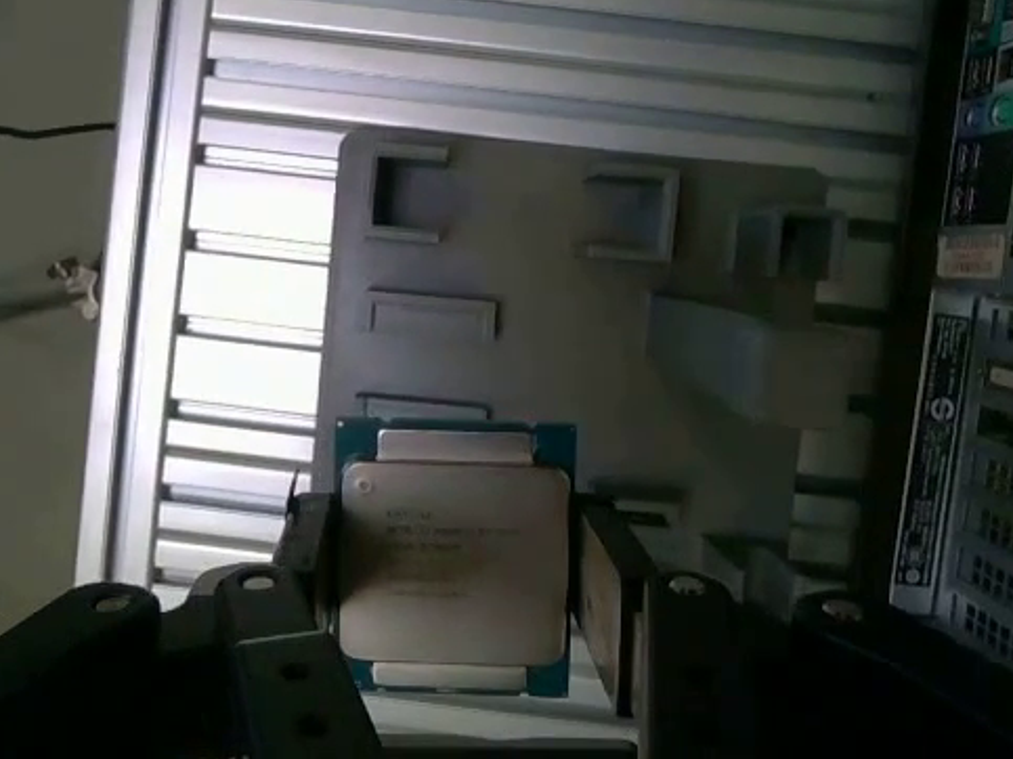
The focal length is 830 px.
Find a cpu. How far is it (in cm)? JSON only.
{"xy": [454, 565], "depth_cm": 15.5}
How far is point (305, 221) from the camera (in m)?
0.38
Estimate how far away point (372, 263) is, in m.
0.37
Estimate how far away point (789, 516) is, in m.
0.37
